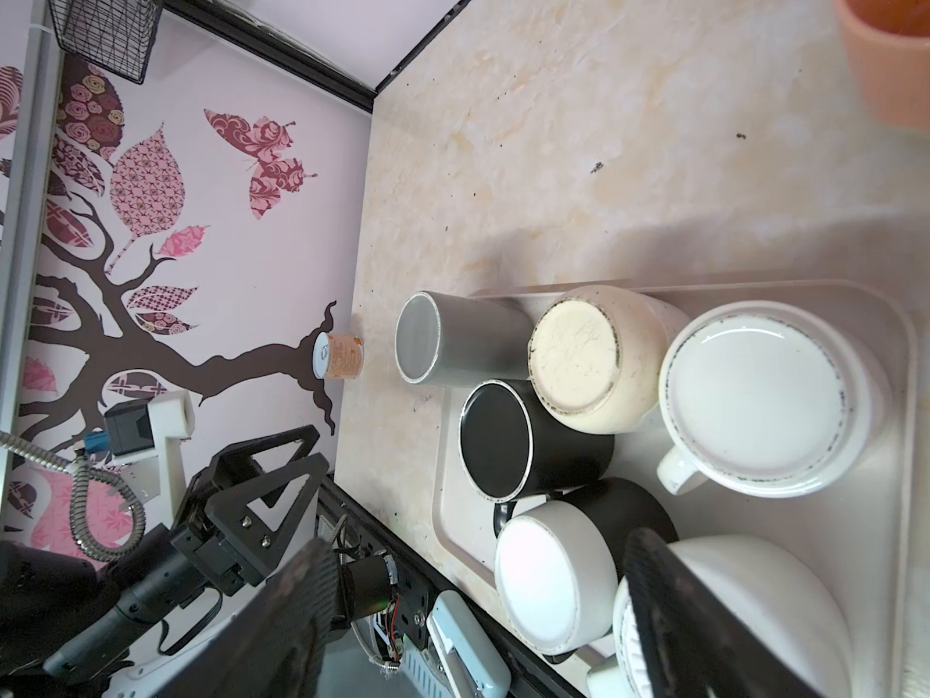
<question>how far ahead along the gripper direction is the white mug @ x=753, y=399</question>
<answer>Close to 79 mm.</answer>
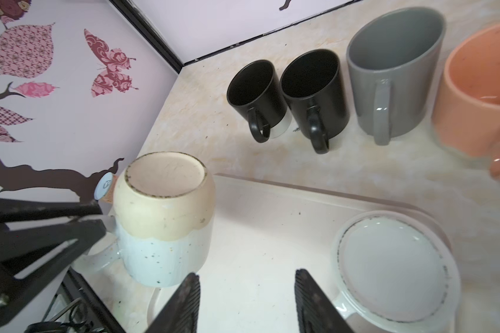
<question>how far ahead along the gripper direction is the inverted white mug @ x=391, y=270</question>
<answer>Close to 38 mm.</answer>
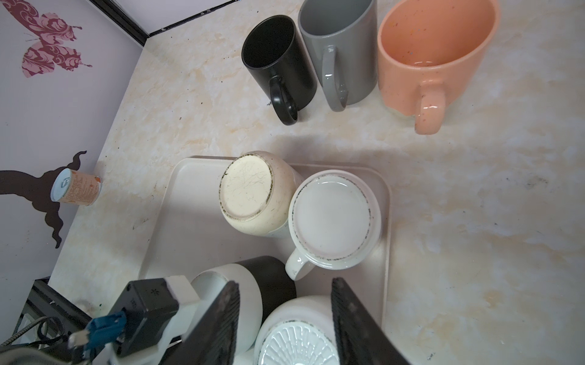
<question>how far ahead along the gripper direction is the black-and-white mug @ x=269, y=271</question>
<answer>Close to 98 mm.</answer>
